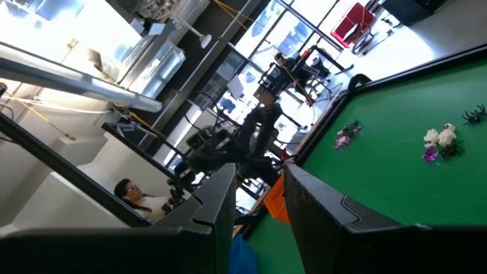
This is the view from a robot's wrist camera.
Input: Does the black plastic spider @ 452,149 lie left or right of the jaws?
Output: right
Input: How much farther forward along the tool axis is the black plastic spider @ 452,149 than the fingertips, in cm?
Output: 19.6
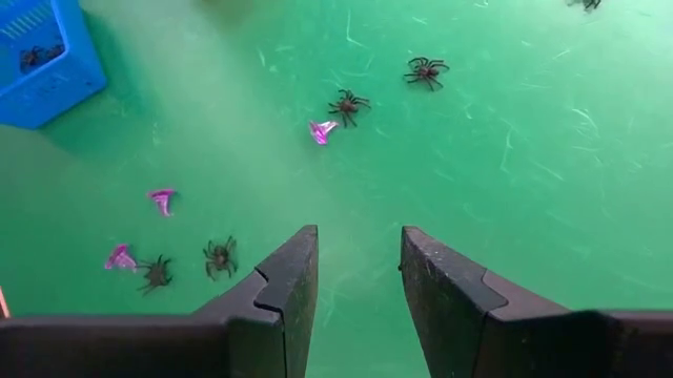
Input: How much farther forward along the tool axis is the black spider @ 344,106 than the fingertips, in cm?
Output: 19.1
